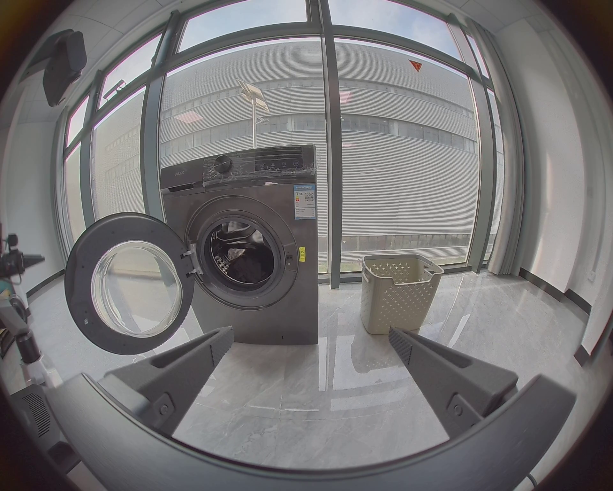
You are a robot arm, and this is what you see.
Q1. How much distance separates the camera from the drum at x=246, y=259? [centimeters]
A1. 73.6

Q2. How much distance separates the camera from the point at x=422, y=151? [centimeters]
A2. 98.2

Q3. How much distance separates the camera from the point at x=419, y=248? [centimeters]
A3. 122.2

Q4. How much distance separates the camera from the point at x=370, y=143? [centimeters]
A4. 97.0

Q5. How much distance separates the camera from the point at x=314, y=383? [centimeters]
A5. 53.3

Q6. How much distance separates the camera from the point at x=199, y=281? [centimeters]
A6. 60.7

